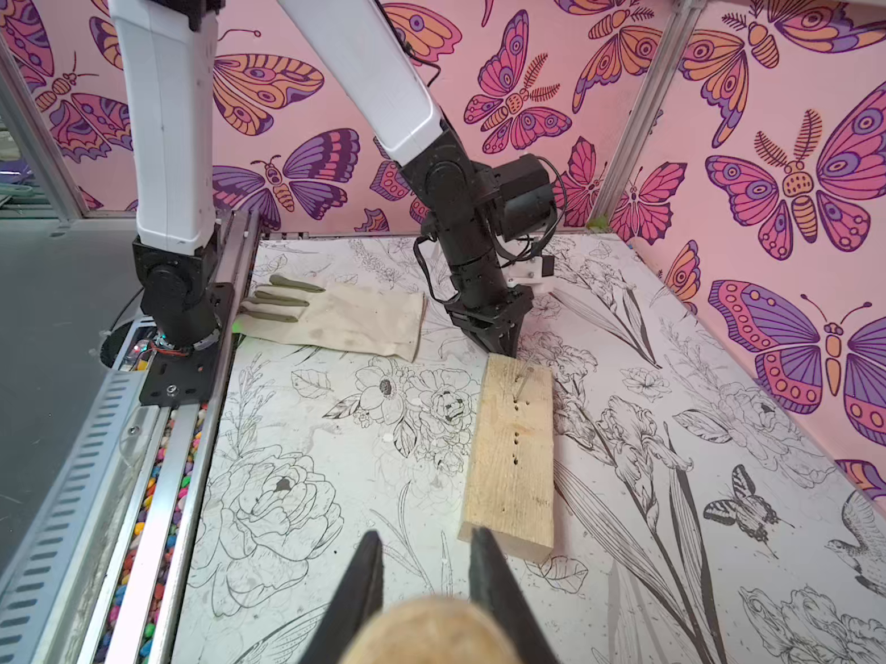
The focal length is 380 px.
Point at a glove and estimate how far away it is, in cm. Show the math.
Pixel: (337, 317)
Edges: (241, 302), (420, 328)
Apparent span = √((420 − 241)² + (328 − 302)²) = 181 px
Actual span ≈ 25.7 cm
Distance from the camera = focal length × actual span / apparent span = 380 × 25.7 / 181 = 54.0 cm
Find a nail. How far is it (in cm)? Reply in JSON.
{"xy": [524, 378], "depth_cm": 46.0}
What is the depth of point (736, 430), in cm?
48.5
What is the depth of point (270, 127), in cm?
64.3
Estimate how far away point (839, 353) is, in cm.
47.9
